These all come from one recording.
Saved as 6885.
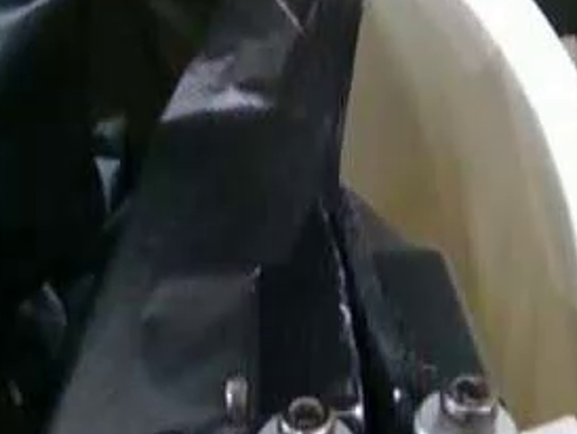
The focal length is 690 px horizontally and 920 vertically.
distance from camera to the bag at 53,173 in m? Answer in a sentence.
I'd say 0.199 m.

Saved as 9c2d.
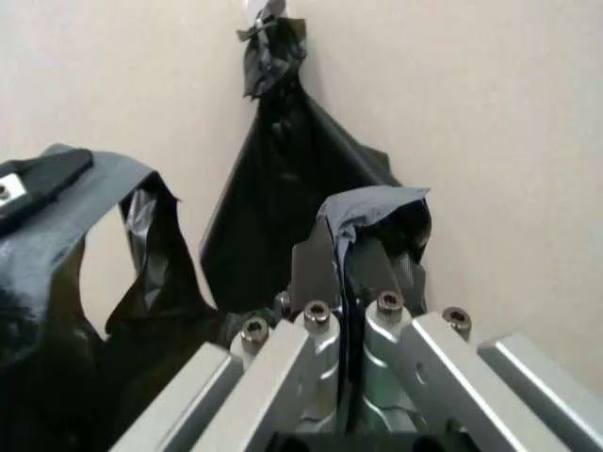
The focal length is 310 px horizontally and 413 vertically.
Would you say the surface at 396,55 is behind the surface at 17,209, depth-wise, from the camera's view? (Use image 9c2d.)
yes

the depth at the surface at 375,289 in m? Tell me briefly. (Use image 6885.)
Roughly 0.110 m.

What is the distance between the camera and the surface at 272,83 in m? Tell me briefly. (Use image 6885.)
Maybe 0.140 m.

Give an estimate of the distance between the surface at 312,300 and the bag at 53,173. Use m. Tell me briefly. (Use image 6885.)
~0.116 m

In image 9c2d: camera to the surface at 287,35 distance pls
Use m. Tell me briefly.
0.332 m, roughly.

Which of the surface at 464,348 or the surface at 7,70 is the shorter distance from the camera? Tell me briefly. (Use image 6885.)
Going with the surface at 464,348.

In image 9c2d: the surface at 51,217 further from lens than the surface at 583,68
no

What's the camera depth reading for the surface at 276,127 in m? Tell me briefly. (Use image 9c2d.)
0.359 m or so.

